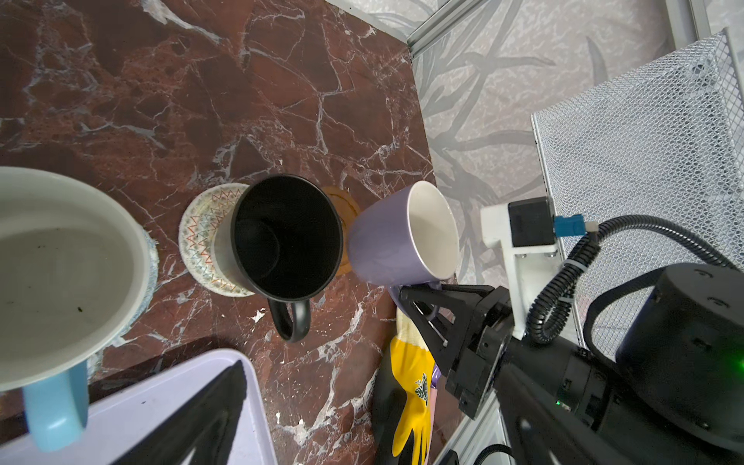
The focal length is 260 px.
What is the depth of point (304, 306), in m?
0.201
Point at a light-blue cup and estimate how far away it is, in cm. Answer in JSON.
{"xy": [60, 258], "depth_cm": 18.1}
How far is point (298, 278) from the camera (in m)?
0.233
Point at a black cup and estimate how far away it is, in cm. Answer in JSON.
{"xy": [286, 237], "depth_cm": 27.3}
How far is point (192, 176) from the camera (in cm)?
24.8
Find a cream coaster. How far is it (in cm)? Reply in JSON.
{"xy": [202, 237], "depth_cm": 24.1}
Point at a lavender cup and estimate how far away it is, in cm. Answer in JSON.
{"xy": [386, 245], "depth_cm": 22.9}
